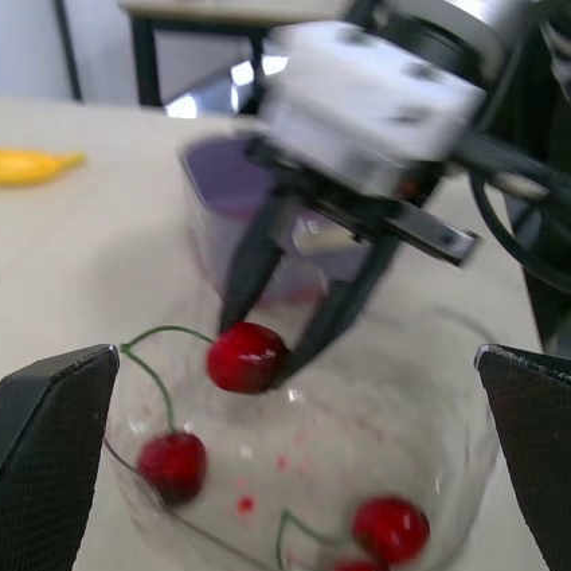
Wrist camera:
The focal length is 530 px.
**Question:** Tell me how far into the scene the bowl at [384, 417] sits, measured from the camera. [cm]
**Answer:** 30 centimetres or so.

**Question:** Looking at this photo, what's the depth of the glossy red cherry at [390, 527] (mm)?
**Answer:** Close to 229 millimetres.

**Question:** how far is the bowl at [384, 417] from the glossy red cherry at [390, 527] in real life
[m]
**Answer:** 0.08 metres or so.

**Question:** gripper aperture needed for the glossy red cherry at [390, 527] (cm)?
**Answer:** Probably around 3 centimetres.

